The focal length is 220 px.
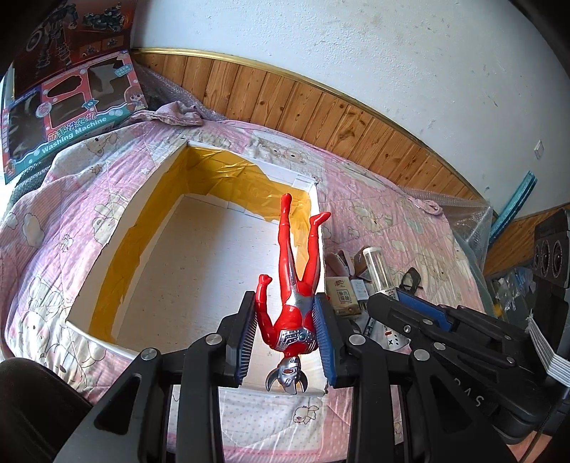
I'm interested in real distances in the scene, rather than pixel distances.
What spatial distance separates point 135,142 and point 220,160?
0.332 m

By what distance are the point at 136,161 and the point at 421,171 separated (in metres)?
0.953

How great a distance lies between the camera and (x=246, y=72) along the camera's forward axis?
52.4 centimetres

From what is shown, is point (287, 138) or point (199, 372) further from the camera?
point (287, 138)

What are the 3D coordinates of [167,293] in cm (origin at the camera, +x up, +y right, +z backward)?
(-7.3, -16.3, -26.7)

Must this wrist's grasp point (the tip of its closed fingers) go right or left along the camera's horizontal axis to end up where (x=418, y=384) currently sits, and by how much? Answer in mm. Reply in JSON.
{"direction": "right", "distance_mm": 45}

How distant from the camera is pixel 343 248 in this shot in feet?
1.490

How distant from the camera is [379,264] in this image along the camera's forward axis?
15.8 cm

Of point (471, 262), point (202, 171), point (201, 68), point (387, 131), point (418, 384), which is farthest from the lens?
point (471, 262)

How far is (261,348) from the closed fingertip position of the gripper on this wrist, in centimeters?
17.9

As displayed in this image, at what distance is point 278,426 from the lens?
20.1cm

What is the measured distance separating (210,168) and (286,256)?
11.00 inches

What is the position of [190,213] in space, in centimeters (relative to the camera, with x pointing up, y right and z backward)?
(5.0, -17.0, -36.7)

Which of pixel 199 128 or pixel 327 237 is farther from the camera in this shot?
pixel 199 128

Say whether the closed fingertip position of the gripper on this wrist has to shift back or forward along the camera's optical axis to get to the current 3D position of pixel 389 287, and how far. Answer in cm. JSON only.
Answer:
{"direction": "forward", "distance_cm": 1.9}

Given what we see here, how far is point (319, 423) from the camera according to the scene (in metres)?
0.217

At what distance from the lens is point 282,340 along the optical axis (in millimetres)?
103

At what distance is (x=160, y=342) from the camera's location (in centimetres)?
22.2

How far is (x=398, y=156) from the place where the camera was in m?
0.696

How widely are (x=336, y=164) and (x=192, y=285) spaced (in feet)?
2.035

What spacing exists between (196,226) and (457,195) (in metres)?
1.061

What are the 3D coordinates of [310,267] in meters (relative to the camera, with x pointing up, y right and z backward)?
(-0.016, 0.016, -0.134)

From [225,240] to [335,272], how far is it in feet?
0.686

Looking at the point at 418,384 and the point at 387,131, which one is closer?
the point at 418,384

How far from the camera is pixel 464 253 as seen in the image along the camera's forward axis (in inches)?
26.91

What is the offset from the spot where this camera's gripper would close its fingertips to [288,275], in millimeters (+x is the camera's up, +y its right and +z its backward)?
(16, 2, 9)

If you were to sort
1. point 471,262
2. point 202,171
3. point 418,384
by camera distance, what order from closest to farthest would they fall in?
point 418,384 < point 202,171 < point 471,262
